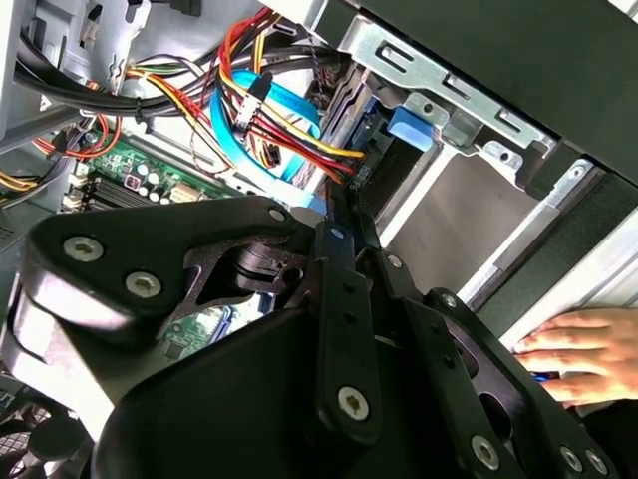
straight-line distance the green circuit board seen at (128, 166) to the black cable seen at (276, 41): 17 cm
